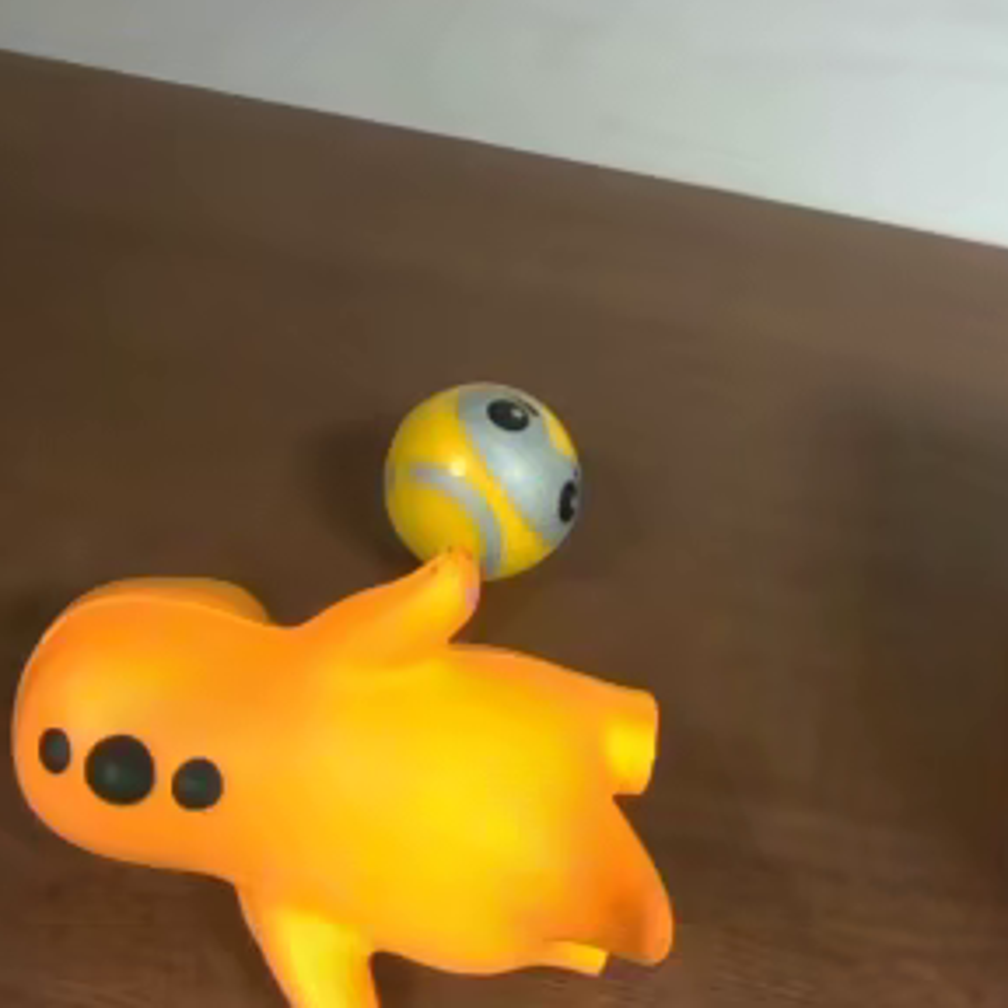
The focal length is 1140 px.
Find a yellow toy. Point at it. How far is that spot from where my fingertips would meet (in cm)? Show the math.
Where the fingertips would meet: at (480, 782), depth ≈ 9.5 cm
Yellow toy: at (372, 768), depth ≈ 22.2 cm
Forward = object depth − fingertip depth = 22.2 − 9.5 = 12.7 cm
Right of the fingertips ≈ -2.2 cm
Down from the fingertips ≈ 4.2 cm
Distance = √(forward² + right² + down²) = √(12.7² + (-2.2)² + 4.2²) = 13.6 cm
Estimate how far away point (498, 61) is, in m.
0.601
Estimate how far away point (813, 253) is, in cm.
57.0
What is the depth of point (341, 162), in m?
0.583
